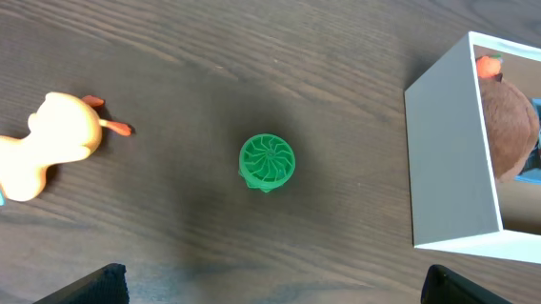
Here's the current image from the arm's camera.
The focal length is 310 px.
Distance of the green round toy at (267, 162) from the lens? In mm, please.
279 mm

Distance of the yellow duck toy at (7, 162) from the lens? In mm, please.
224 mm

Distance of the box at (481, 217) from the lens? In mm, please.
234 mm

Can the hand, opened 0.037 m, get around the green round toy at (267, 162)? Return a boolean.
False

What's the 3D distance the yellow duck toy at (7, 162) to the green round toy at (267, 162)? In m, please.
0.198 m

